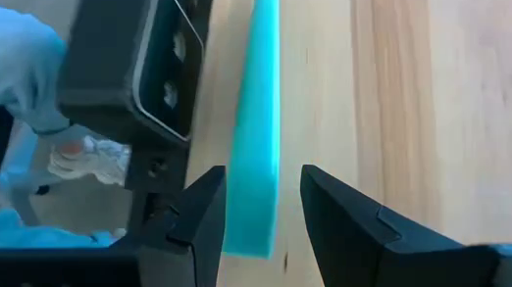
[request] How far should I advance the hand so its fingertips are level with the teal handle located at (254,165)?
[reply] around 0.6 cm
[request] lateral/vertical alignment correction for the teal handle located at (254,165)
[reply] left 0.6 cm, then up 0.4 cm
